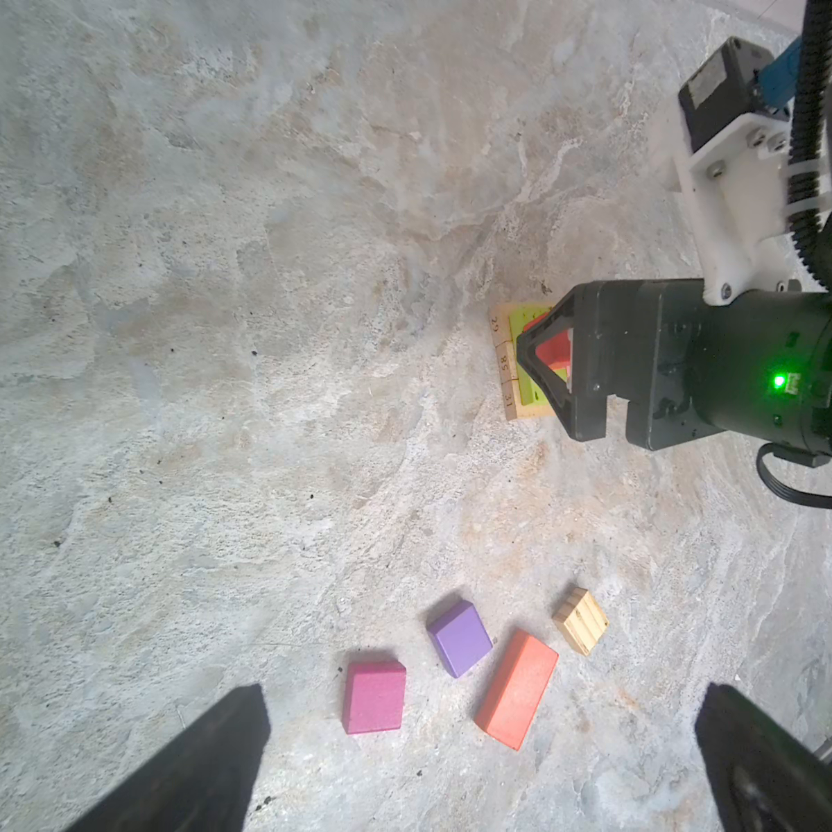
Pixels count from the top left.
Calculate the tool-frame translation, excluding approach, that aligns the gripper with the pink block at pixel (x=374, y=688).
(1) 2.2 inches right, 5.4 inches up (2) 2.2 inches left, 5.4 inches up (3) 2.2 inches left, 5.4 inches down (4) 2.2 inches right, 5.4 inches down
3
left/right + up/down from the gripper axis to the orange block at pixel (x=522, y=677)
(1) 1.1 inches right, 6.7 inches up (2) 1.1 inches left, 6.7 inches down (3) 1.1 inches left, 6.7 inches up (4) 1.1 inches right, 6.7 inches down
4
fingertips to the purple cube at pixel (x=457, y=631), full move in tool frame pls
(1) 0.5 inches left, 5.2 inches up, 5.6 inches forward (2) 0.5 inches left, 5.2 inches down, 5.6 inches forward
2
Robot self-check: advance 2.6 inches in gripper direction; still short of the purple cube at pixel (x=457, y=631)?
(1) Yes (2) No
1
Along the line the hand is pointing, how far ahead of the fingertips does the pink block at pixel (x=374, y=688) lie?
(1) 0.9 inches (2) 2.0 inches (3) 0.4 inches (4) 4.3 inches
4
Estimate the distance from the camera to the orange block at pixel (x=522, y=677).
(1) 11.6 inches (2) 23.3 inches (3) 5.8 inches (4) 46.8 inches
1
